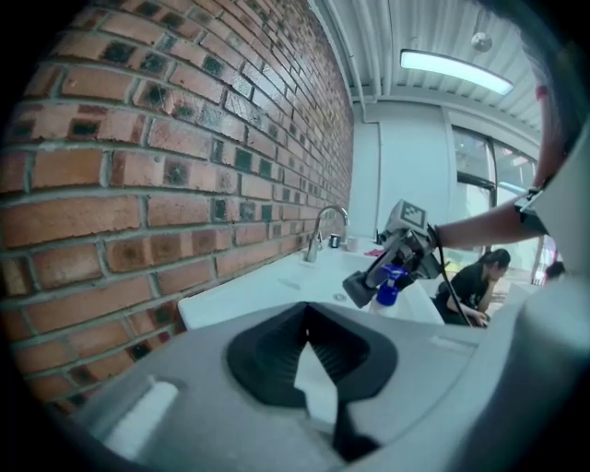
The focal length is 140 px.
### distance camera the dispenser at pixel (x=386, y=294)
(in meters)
Around 0.174 meters

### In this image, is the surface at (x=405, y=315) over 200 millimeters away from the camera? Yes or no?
Yes

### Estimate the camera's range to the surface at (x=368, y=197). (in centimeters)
Around 161.5 centimeters

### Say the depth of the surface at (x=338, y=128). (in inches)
Around 36.0 inches

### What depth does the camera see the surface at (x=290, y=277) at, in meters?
Around 0.446 meters

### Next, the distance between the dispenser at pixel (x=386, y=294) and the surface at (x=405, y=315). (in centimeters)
Around 24.8 centimeters

